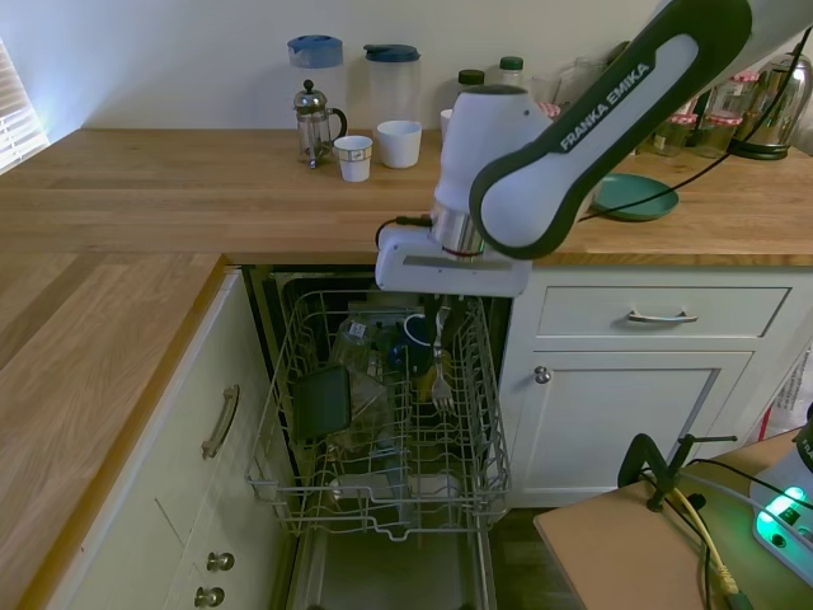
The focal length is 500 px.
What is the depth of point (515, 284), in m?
0.658
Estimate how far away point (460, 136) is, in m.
0.533
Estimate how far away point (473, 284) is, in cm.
65.2
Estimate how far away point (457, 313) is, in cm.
68.5
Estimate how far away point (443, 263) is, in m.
0.633
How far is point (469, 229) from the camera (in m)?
0.577
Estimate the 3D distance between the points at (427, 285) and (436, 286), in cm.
1.2
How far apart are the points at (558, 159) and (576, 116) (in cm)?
3.6
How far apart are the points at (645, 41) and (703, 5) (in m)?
0.040
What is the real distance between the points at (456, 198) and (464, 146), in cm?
5.9
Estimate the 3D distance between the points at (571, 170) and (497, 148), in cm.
12.5
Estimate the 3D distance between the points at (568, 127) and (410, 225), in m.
0.242
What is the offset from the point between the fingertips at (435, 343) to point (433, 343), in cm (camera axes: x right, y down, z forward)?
-0.3, -0.1, -1.5
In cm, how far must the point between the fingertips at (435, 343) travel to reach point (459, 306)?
7.8
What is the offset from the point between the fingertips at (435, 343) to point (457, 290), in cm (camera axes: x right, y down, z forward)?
2.6, -7.5, -7.2
